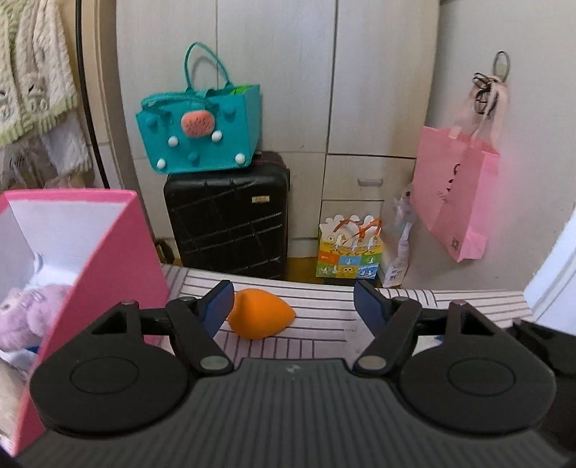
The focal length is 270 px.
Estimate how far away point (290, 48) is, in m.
0.675
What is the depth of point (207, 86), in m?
0.727
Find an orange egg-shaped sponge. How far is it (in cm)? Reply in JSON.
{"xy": [259, 314], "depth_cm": 19.1}
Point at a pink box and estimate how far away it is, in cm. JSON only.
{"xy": [86, 239], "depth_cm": 19.3}
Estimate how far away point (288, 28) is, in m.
0.635
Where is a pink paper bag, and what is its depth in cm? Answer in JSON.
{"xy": [457, 166], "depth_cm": 55.7}
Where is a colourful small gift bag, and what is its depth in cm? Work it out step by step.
Location: (351, 244)
Opposite edges: (319, 245), (382, 248)
Size in the image = √((382 - 319)² + (248 - 245)²) = 63 px
Physical size ≈ 24.5 cm
Distance = focal length · physical size / size in the image = 270 · 24.5 / 63 = 105.0 cm
